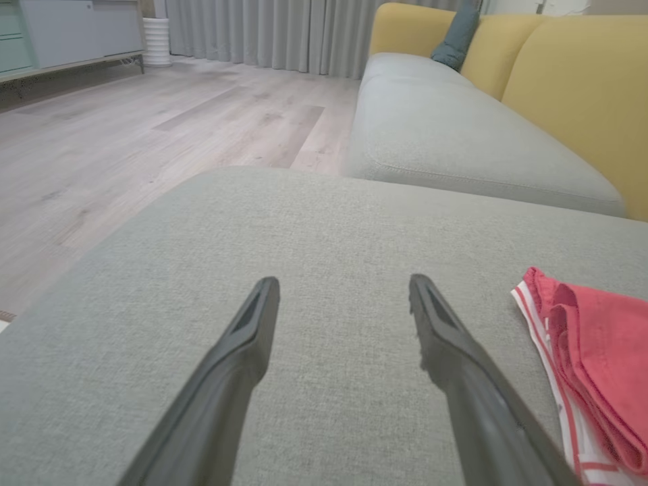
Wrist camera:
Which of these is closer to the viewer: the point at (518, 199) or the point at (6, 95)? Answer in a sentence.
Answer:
The nearer one is the point at (518, 199).
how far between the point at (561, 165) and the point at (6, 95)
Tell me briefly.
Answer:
Roughly 2.792 metres.
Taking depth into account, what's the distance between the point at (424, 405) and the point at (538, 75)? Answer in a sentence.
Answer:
That's roughly 1.419 metres.
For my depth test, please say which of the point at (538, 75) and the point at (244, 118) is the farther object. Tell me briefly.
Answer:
Farther: the point at (244, 118)
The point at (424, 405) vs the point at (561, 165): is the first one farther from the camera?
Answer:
no
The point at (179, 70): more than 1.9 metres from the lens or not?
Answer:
yes
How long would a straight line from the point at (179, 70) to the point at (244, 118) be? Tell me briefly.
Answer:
Straight line: 1.555 metres.
